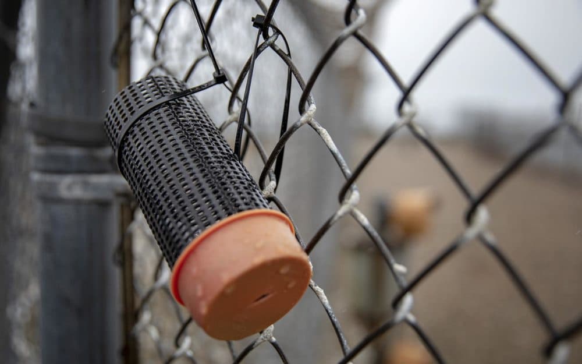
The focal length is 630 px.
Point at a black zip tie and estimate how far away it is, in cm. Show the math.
Position in the image: (160, 103)
Opposite edges: (114, 146), (223, 70)
Span in the image = √((223 − 114)² + (146 − 70)²) = 133 px
True span ≈ 6.2 cm
Distance = focal length × true span ÷ span in the image = 630 × 6.2 ÷ 133 = 29.4 cm
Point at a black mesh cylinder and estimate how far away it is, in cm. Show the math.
Position in the image: (176, 163)
Opposite edges: (131, 85), (213, 223)
Span in the image = √((213 − 131)² + (223 − 85)²) = 161 px
True span ≈ 7.1 cm
Distance = focal length × true span ÷ span in the image = 630 × 7.1 ÷ 161 = 27.8 cm
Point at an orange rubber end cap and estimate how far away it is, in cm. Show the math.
Position in the image: (241, 274)
Opposite edges: (188, 309), (295, 238)
Span in the image = √((295 − 188)² + (309 − 238)²) = 128 px
True span ≈ 5.1 cm
Distance = focal length × true span ÷ span in the image = 630 × 5.1 ÷ 128 = 25.1 cm
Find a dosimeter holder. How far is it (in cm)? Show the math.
Position in the image: (205, 211)
Opposite edges: (132, 83), (270, 323)
Span in the image = √((270 − 132)² + (323 − 83)²) = 277 px
True span ≈ 11.7 cm
Distance = focal length × true span ÷ span in the image = 630 × 11.7 ÷ 277 = 26.6 cm
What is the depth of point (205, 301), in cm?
24.5
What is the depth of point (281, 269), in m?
0.248
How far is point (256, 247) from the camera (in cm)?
24.5
